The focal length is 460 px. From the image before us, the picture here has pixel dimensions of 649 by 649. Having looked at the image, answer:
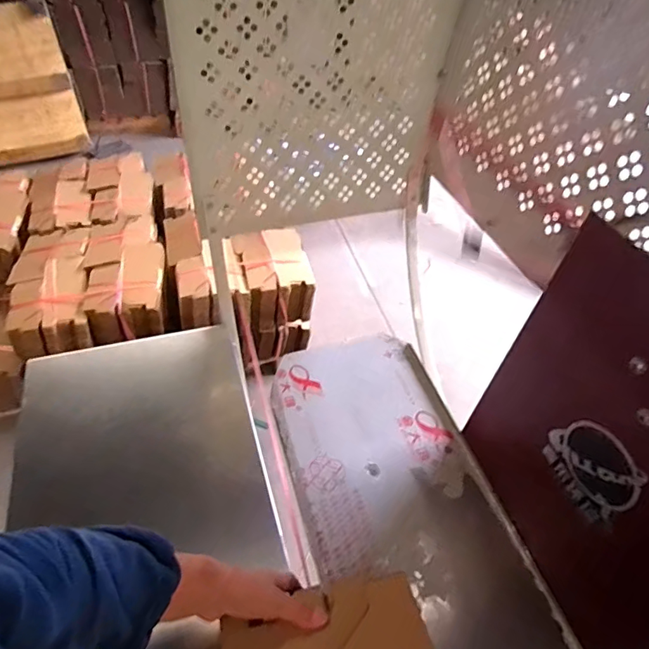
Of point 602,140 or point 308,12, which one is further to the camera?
point 308,12

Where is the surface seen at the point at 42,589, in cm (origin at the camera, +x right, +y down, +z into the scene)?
(-20.1, 18.7, 32.0)

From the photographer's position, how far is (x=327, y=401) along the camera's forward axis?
90.7cm

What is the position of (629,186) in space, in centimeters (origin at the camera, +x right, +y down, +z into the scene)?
(40.8, -18.9, 63.7)

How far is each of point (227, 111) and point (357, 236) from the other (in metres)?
1.569

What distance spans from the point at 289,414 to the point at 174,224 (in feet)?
3.331

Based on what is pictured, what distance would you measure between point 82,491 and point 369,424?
1.692 ft

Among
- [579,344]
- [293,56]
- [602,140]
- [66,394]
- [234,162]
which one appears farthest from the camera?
[234,162]

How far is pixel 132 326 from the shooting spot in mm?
1331

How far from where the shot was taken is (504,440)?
73.9cm

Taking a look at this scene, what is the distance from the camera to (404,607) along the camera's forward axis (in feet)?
1.634

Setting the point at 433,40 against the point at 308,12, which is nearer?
the point at 308,12

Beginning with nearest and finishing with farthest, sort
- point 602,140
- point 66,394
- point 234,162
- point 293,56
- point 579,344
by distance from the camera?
point 579,344
point 602,140
point 66,394
point 293,56
point 234,162

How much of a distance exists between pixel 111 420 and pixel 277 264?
80.1cm

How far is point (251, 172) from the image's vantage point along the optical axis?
0.978 meters

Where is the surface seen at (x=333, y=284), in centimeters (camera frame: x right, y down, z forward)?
(3.6, -19.7, 217.0)

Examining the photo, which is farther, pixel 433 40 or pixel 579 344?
pixel 433 40

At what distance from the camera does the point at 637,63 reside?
1.919 ft

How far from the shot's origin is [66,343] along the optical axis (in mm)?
1267

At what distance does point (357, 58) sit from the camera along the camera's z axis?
0.897m

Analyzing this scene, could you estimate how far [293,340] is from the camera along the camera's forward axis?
5.272 ft

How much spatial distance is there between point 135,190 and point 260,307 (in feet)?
2.433

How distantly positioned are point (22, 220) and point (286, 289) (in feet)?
3.332
